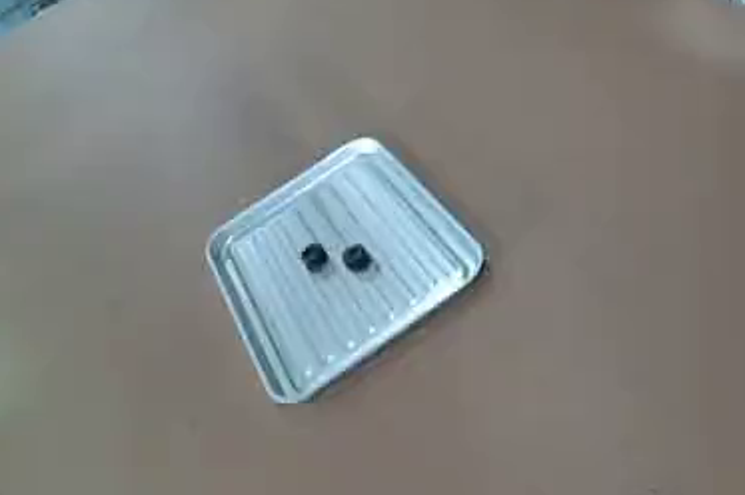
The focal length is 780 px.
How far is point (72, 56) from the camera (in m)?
1.27
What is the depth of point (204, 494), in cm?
56.2
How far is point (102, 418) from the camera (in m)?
0.66
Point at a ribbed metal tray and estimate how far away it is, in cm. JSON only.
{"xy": [308, 322], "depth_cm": 63.7}
